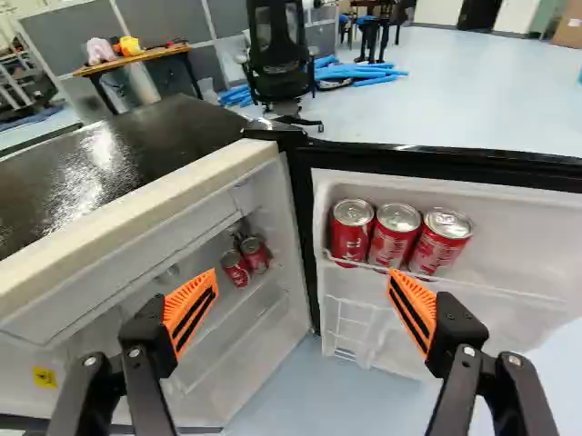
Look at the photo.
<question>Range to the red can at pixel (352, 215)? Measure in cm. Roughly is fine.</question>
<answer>29 centimeters.</answer>
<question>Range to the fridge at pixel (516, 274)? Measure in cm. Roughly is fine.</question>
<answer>29 centimeters.</answer>
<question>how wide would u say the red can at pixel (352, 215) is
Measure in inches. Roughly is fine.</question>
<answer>2 inches.</answer>
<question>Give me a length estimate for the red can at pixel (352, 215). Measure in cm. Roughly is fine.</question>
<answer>9 centimeters.</answer>
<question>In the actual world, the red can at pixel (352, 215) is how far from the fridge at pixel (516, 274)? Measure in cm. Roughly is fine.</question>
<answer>24 centimeters.</answer>
